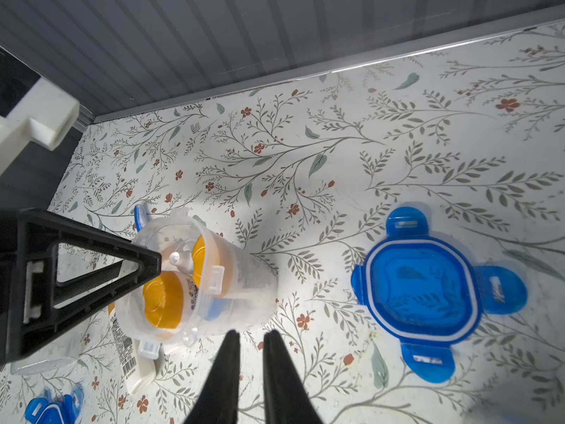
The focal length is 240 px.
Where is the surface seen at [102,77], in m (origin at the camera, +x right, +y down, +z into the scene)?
(-0.402, -0.278, 0.479)

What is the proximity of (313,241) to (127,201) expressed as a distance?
1.141ft

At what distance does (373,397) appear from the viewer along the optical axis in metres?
0.21

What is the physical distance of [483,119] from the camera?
0.850 ft

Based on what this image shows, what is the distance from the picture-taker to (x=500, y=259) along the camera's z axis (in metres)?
0.22

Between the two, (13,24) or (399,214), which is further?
(13,24)

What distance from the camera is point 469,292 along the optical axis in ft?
0.69

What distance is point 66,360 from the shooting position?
313 mm

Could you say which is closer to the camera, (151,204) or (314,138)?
(314,138)

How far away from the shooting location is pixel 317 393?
0.22 meters

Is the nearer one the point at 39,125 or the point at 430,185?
the point at 39,125

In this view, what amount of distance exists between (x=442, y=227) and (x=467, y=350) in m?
0.09

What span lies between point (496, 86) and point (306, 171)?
20.2 cm

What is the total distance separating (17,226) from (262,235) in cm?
22.1

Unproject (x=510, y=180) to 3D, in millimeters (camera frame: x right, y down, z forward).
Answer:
(198, -26, 235)

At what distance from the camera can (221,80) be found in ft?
1.45

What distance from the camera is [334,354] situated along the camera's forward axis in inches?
9.01

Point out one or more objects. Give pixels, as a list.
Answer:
- open clear jar [238, 278]
